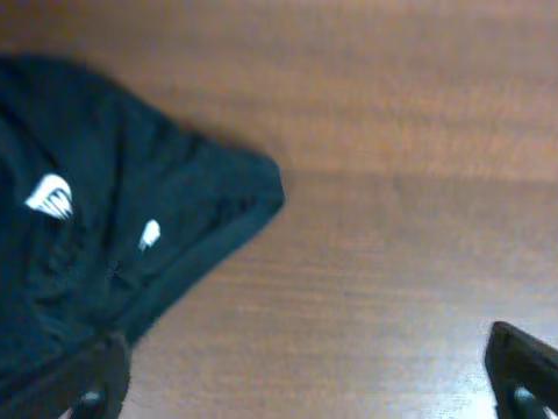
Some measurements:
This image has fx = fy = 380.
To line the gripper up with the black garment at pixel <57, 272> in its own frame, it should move 15.6 centimetres left and 6.4 centimetres down.
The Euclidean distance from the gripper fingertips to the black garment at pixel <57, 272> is 20.6 centimetres.
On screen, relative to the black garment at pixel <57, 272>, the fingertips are lower.
